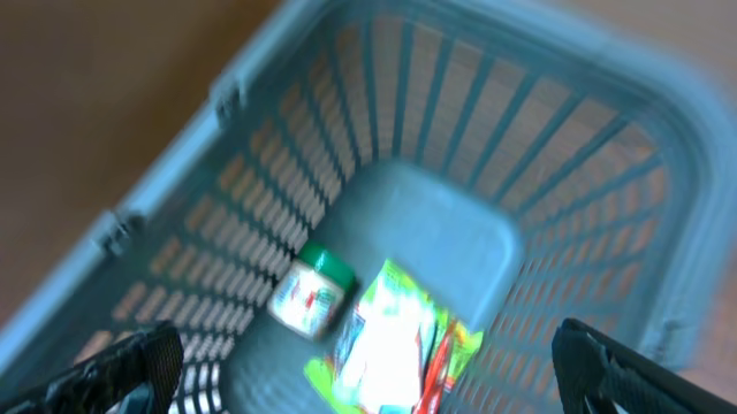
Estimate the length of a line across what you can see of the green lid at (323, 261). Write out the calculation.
Actual span ≈ 7.5 cm
Opposite edges: (302, 247), (353, 281)
Span in pixels = sqrt((353 - 302)^2 + (281 - 247)^2) = 61 px
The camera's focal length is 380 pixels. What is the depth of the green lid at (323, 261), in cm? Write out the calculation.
Depth = focal length * actual span / span in pixels = 380 * 7.5 / 61 = 46.7 cm
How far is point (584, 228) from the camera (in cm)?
32.9
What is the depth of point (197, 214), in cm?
29.4
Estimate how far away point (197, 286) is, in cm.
34.1
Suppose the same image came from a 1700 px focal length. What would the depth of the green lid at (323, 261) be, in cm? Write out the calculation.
Depth = focal length * actual span / span in pixels = 1700 * 7.5 / 61 = 209.0 cm
